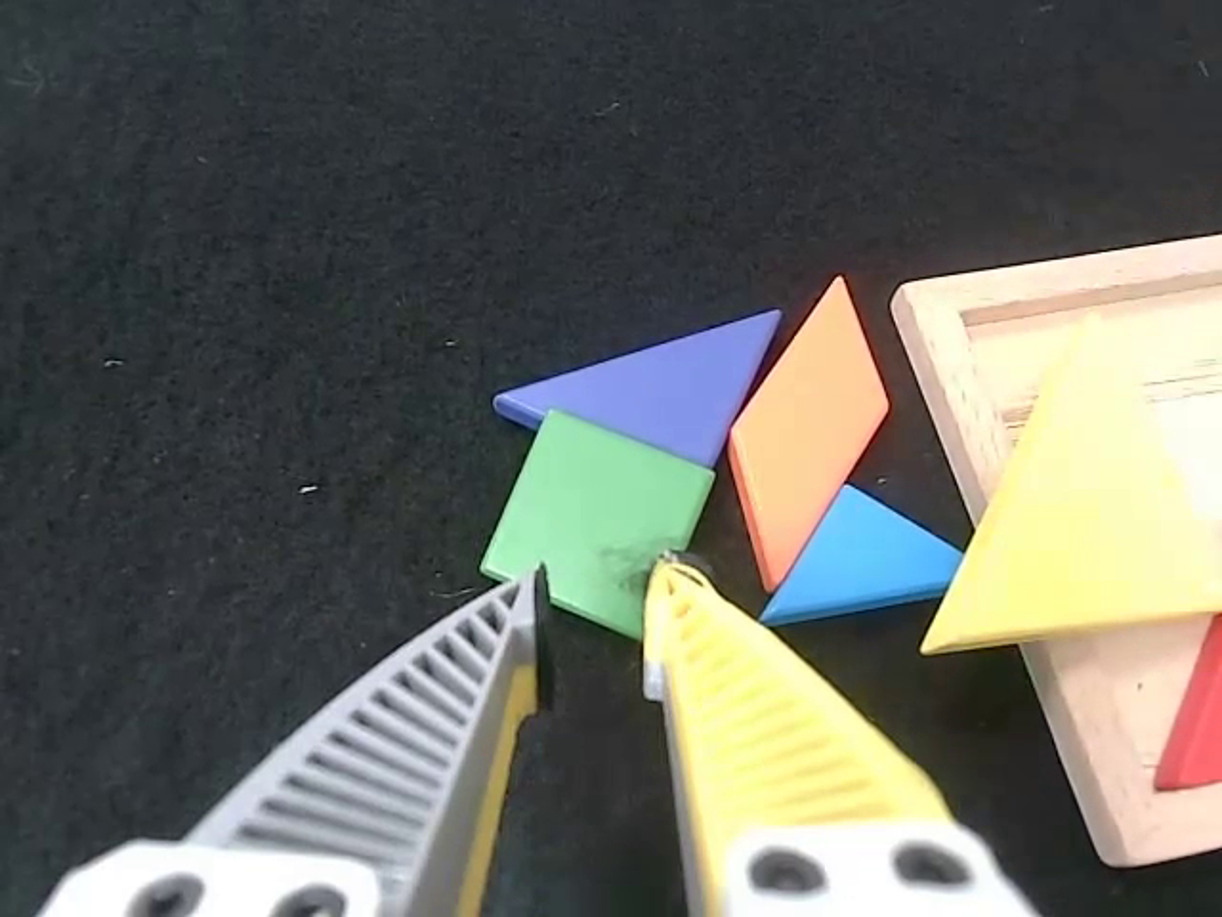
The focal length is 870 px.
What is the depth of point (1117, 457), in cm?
17.3
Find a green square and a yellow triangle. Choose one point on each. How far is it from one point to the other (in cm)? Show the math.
Green square: at (604, 501), depth ≈ 16.1 cm
Yellow triangle: at (1093, 539), depth ≈ 16.3 cm
Offset in the image plane ≈ 9.2 cm
Depth offset = 16.3 - 16.1 = 0.2 cm
Distance = √(offset in the image plane² + depth offset²) = √(9.2² + 0.2²) = 9.2 cm
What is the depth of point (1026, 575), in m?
0.157
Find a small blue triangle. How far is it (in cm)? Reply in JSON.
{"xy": [673, 396], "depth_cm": 17.7}
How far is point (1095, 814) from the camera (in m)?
0.150
